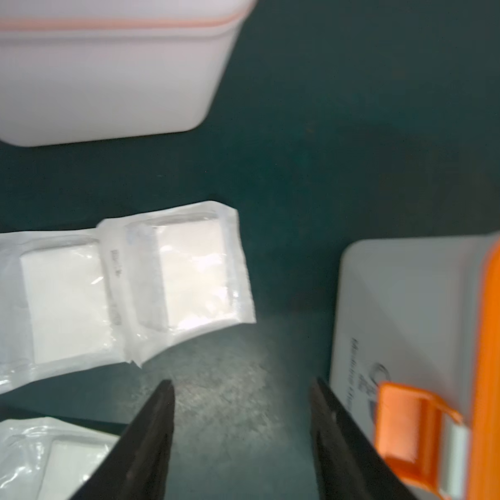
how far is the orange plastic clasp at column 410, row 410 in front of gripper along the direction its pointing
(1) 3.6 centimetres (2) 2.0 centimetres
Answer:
1
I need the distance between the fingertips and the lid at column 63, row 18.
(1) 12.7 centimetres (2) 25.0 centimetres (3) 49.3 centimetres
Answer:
1
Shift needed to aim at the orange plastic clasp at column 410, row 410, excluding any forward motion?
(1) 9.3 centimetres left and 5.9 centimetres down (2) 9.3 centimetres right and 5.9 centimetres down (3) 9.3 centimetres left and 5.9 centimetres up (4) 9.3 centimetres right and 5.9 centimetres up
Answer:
2
